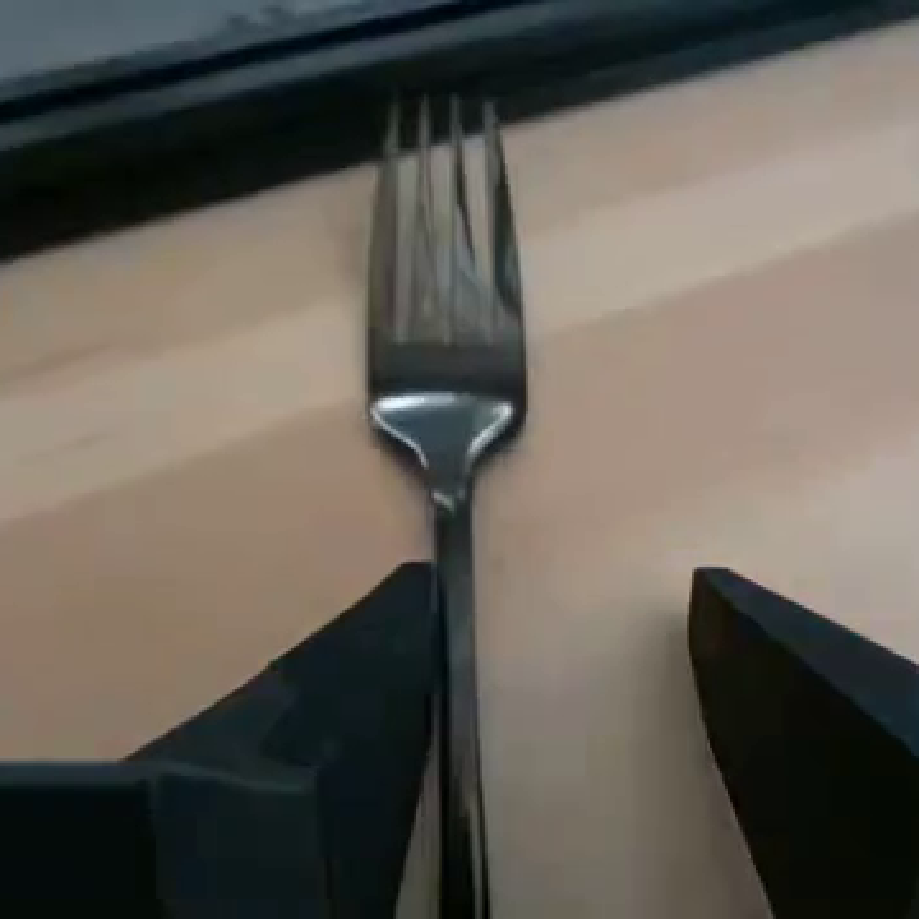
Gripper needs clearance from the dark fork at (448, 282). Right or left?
right

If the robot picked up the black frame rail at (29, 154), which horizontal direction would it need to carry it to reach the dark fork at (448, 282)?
right

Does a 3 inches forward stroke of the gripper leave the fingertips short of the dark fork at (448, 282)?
No.

